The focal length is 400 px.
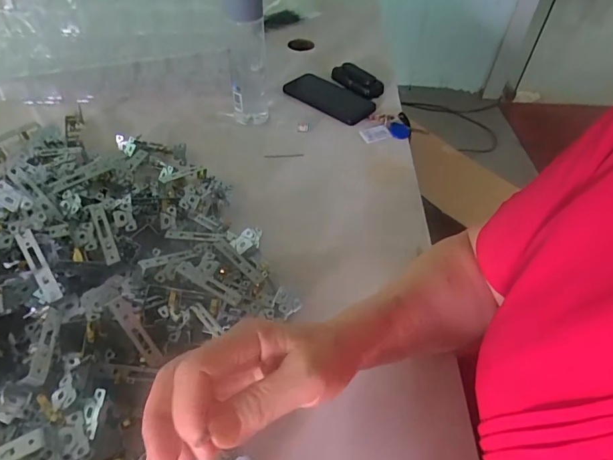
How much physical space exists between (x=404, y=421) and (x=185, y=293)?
0.235 meters

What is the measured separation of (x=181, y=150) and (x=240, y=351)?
1.407 feet

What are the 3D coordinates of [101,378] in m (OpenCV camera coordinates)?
(-0.183, 0.132, 0.365)

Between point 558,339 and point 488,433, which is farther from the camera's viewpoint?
point 488,433

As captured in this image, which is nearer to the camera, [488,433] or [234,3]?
[488,433]

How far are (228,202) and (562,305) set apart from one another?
0.378 m

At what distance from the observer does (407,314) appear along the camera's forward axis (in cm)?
34.1

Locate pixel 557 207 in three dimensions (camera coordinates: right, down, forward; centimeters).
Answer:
(17.4, -1.6, 27.7)

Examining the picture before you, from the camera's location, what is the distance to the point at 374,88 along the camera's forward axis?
76.6cm

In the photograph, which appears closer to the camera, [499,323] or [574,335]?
[574,335]

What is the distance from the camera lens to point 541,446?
23.5 centimetres

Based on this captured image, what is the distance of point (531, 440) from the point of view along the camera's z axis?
0.786ft

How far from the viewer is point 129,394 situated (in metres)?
0.369

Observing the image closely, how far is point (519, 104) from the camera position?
237.4 cm

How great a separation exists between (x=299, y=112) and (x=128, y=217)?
1.255 feet

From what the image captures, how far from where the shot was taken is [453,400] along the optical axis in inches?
14.21

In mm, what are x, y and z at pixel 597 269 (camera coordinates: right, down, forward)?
(165, 22, 226)

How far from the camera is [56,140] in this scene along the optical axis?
1.983 feet

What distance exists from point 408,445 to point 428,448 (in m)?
0.017

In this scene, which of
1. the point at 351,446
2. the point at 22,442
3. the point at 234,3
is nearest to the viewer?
the point at 22,442

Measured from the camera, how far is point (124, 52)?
0.720 m

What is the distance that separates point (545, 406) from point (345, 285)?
272mm

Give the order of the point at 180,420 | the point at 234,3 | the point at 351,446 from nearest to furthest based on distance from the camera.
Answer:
1. the point at 180,420
2. the point at 351,446
3. the point at 234,3
